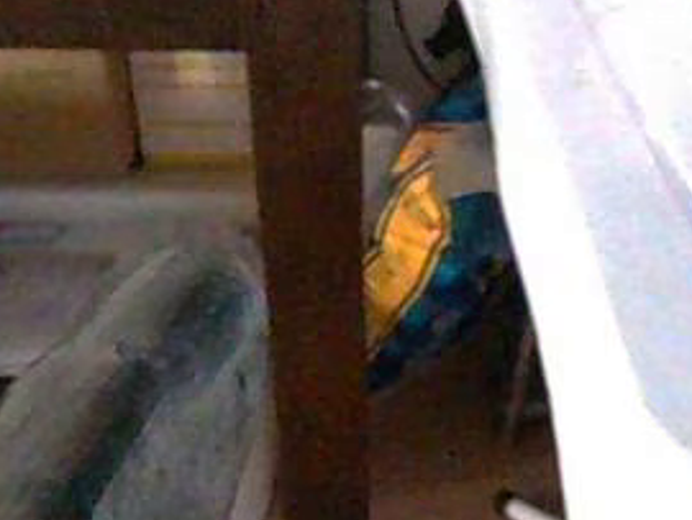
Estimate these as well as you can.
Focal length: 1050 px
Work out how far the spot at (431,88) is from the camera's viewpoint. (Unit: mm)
1228 mm.

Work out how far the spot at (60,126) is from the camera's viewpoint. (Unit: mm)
1068 mm.

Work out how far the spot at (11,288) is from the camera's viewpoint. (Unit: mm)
987 mm.

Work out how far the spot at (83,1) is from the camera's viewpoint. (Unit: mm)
555 mm.

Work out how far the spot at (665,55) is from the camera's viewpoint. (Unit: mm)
304 mm.

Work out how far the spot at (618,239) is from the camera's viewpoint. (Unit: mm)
208 mm.

